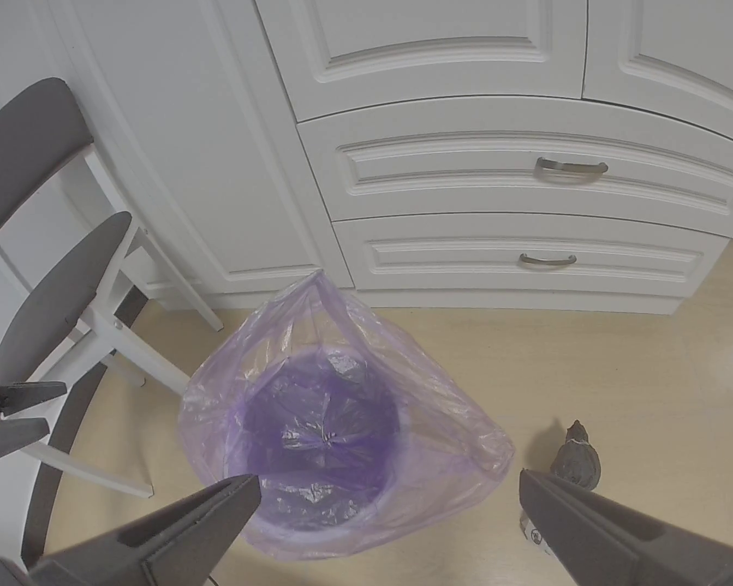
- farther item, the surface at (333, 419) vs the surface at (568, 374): the surface at (568, 374)
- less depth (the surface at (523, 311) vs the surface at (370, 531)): the surface at (370, 531)
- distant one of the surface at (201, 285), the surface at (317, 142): the surface at (201, 285)
